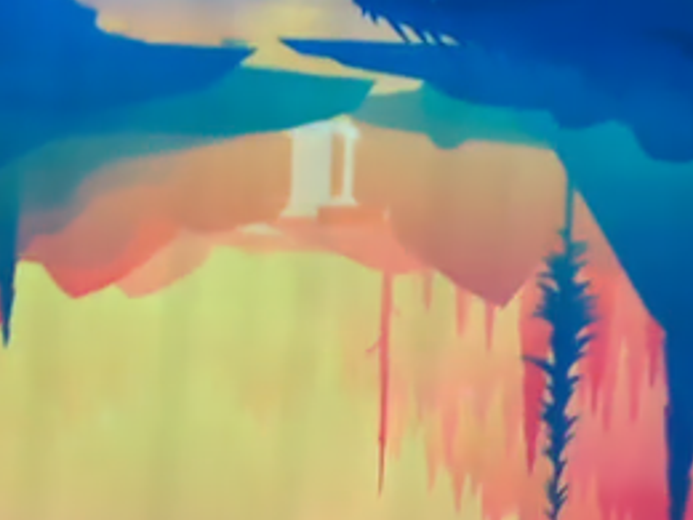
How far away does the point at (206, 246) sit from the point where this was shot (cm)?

About 37.8 cm from the camera.

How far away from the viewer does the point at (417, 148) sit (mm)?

The point at (417, 148) sits about 383 mm away.

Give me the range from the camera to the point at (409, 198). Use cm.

Depth: 38.4 cm.

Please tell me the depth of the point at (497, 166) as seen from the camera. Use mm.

Roughly 386 mm from the viewpoint.

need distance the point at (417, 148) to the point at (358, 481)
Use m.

roughly 0.109 m

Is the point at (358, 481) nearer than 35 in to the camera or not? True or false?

True.

